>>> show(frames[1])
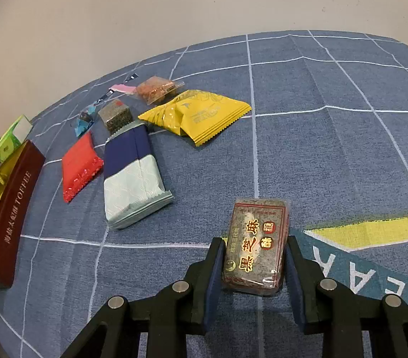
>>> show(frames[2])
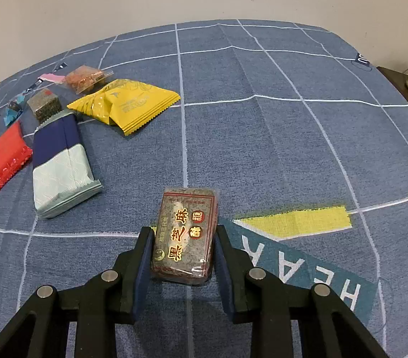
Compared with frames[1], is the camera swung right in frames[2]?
yes
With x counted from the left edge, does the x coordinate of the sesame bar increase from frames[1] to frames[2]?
no
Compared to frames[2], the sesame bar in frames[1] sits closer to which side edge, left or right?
right
